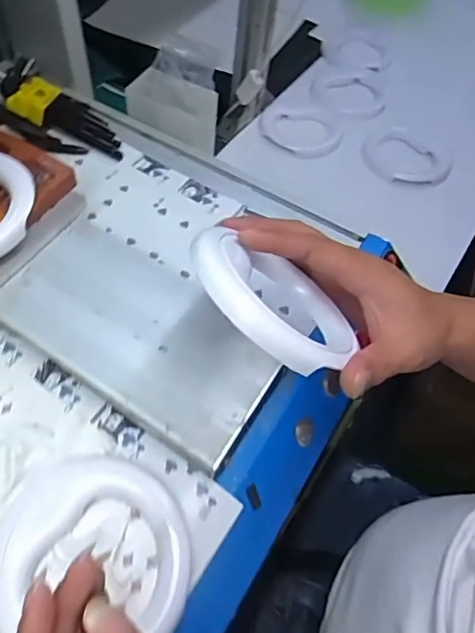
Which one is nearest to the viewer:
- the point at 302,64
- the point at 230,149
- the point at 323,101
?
the point at 230,149

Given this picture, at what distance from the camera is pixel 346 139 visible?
822 millimetres

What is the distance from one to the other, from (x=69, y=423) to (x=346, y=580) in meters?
0.258

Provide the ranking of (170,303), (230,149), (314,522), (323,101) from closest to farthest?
(170,303), (314,522), (230,149), (323,101)

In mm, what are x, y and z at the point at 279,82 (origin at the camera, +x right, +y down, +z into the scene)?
(79, -448, 991)

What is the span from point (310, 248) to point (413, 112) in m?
0.686

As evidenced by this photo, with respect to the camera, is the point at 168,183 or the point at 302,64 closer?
the point at 168,183

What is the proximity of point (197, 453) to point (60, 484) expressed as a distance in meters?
0.100

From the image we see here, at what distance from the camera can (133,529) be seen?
39.1 centimetres

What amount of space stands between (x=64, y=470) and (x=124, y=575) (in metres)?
0.081

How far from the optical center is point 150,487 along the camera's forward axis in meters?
0.403

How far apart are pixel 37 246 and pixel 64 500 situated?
217 millimetres

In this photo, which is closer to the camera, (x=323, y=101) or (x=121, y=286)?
(x=121, y=286)

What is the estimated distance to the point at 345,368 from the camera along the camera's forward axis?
12.58 inches

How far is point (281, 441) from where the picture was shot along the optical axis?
460 millimetres

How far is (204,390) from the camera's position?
418 millimetres

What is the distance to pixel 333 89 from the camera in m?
0.926

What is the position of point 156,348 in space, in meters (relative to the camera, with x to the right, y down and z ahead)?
(-0.066, 0.023, 0.431)

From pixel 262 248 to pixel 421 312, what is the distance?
0.364 feet

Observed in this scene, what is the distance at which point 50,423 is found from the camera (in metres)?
0.423

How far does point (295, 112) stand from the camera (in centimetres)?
88.1

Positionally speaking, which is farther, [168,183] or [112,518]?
[168,183]

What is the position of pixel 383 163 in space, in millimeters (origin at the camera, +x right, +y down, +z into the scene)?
(222, -239, 828)
